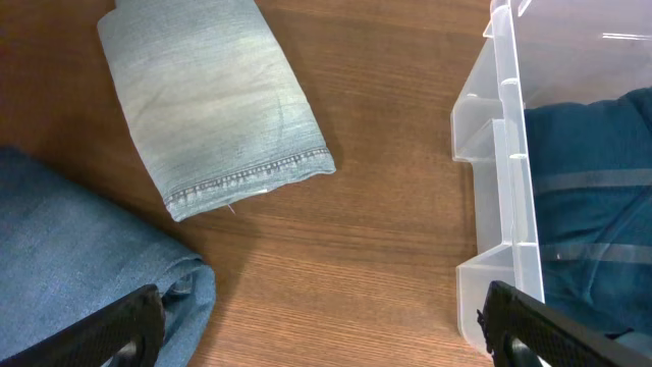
Input: How far off are the gripper fingertips from the blue garment at (83, 253)? (Unit: millimetres)
Output: About 238 millimetres straight-line.
Input: lateral/vertical alignment correction for the container at (566, 51)
(Unit: millimetres)
Output: Move 205 millimetres right and 51 millimetres up to align with the container at (566, 51).
Input: State whether the light denim at (227, 137) appears left or right of the gripper.
Output: Left!
